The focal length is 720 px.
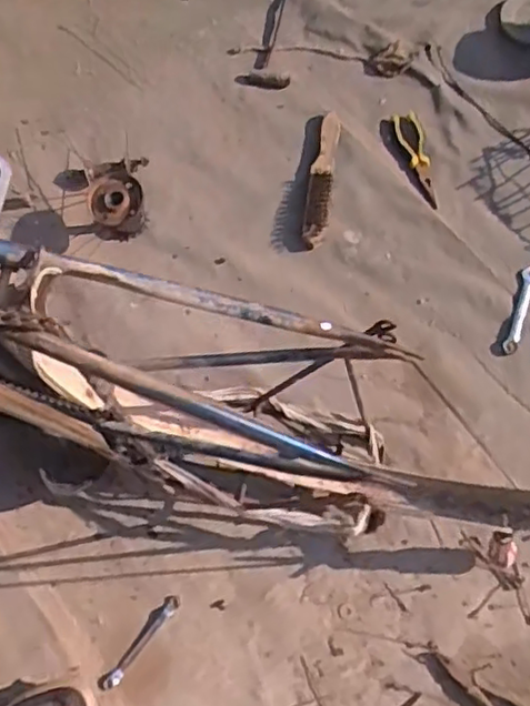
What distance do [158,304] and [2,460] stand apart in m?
0.32

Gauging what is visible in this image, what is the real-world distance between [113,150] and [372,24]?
1.629 feet

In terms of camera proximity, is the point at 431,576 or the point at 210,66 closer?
the point at 431,576

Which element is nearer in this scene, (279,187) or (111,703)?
(111,703)

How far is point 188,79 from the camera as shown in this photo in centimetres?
121.7

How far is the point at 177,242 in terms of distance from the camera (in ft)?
3.71

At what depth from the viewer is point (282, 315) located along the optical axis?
63.5cm

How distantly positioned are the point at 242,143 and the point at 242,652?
0.77m

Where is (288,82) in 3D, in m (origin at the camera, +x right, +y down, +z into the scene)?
(0.040, -0.458, 1.190)

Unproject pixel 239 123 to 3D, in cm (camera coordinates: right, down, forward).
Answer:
(-4.3, -38.8, 119.0)

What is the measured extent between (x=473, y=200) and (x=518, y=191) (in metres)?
0.08

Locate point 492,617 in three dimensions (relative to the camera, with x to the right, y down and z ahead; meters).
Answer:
(0.306, 0.354, 1.015)

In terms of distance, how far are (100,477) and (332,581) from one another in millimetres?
356

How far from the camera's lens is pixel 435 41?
1209mm

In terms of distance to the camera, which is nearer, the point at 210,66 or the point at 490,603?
the point at 490,603

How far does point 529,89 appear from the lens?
119.8cm

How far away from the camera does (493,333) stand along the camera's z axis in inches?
43.35

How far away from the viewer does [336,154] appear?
1.15 meters

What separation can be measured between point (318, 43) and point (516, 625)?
0.95 metres

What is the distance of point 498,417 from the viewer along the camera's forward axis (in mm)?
1079

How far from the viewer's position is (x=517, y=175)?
3.822ft
